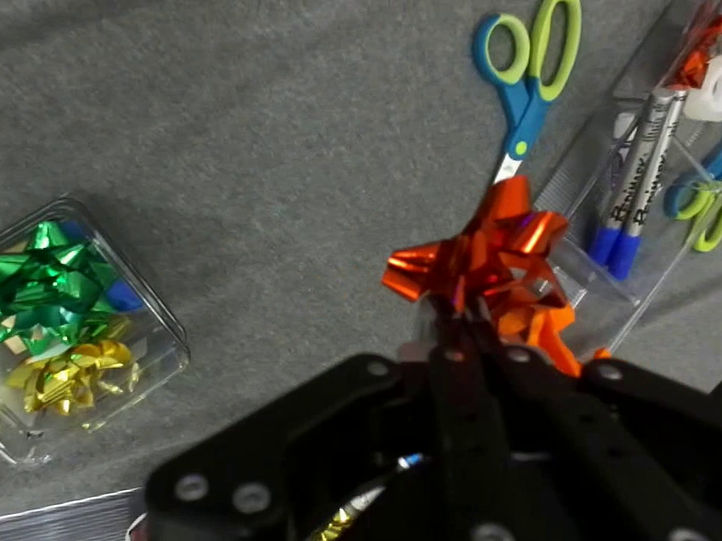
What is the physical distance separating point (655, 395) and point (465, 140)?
33.1cm

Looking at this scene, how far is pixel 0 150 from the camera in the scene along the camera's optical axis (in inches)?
12.30

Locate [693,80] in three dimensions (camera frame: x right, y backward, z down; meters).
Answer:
(0.263, -0.438, -0.151)

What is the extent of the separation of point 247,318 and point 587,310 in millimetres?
314

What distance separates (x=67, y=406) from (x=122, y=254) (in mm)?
100

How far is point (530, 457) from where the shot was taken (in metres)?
0.100

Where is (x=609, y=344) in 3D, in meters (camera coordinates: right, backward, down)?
(0.241, -0.536, 0.072)

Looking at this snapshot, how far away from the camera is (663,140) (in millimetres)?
425

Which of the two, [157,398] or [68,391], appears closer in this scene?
[68,391]

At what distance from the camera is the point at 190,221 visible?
0.364 m

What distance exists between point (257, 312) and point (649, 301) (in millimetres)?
372

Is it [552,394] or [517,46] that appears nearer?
[552,394]

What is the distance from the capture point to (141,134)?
336mm

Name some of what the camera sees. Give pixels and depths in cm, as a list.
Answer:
- green bow (46, 281): 27.2 cm
- gold bow (74, 372): 27.9 cm
- tape roll (717, 89): 46.1 cm
- red bow (478, 259): 15.8 cm

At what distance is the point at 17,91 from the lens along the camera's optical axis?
12.04 inches

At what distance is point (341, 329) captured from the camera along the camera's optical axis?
0.435 meters

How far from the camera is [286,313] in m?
0.413

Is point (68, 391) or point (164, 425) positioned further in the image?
point (164, 425)
